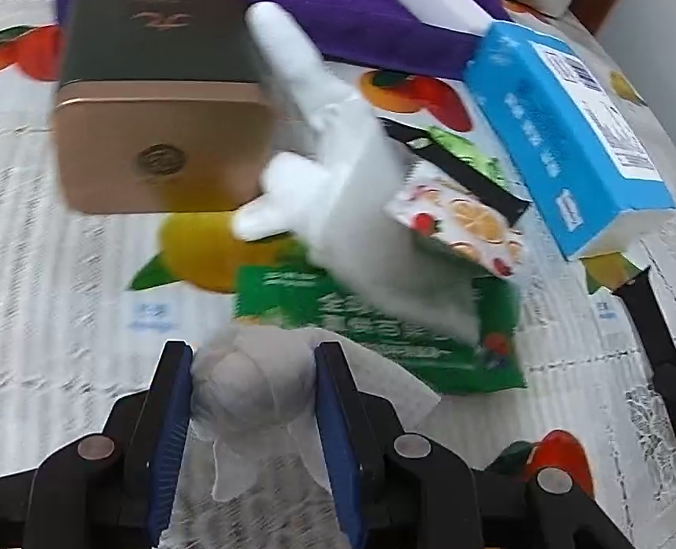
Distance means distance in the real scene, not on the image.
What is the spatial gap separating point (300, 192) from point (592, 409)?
18.7 cm

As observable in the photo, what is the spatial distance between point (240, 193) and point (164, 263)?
4.3cm

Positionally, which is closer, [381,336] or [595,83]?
[381,336]

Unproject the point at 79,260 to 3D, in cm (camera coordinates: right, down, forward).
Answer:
(-9.8, -0.4, 16.6)

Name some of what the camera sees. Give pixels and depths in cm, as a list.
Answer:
- crumpled white tissue ball (252, 391): 11.0 cm
- green wipes pack (377, 333): 18.7 cm
- blue tissue pack (565, 129): 25.2 cm
- gold-ended dark tin (158, 82): 14.3 cm
- white glove (338, 153): 18.3 cm
- fruit-print packet (456, 227): 18.2 cm

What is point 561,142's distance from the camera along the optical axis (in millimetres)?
256

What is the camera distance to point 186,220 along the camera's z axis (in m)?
0.193

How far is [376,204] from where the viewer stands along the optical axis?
0.177 metres

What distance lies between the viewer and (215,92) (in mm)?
150

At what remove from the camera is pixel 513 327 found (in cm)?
21.3

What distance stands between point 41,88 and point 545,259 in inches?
11.49

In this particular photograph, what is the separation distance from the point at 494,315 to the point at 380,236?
0.253 ft

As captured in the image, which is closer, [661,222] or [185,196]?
[185,196]

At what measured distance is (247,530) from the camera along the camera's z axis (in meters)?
0.144

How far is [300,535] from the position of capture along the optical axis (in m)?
0.149

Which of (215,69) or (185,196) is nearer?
(215,69)

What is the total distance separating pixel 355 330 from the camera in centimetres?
18.5

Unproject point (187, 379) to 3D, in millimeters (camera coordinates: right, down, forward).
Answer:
(-34, 25, 105)
